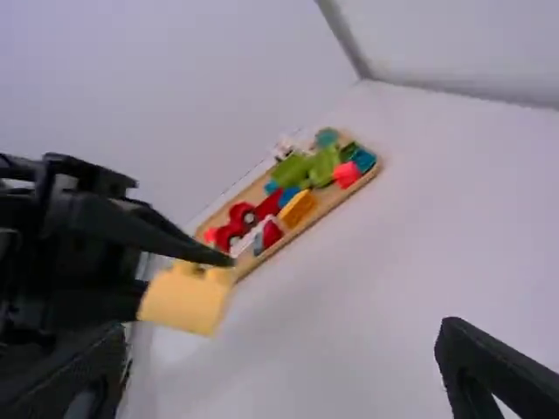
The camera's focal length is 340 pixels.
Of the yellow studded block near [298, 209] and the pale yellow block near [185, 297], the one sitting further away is the yellow studded block.
